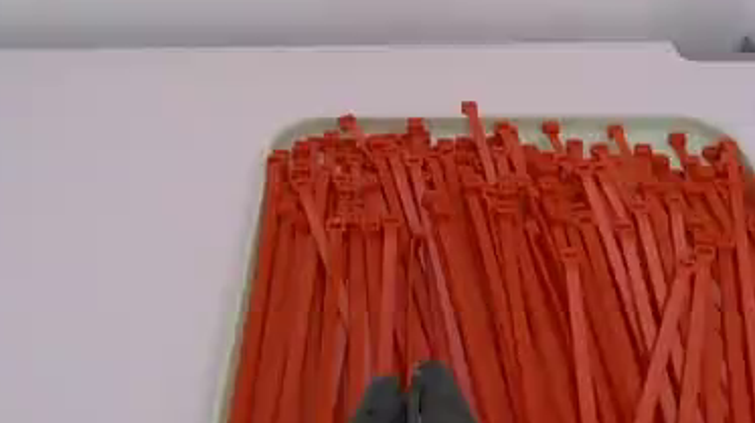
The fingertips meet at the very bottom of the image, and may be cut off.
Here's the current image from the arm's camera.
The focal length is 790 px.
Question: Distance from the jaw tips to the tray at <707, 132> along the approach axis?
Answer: around 34.1 centimetres

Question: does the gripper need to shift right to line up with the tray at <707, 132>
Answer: yes

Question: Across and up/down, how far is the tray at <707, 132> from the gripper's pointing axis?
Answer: 17.5 centimetres to the right; 13.4 centimetres down

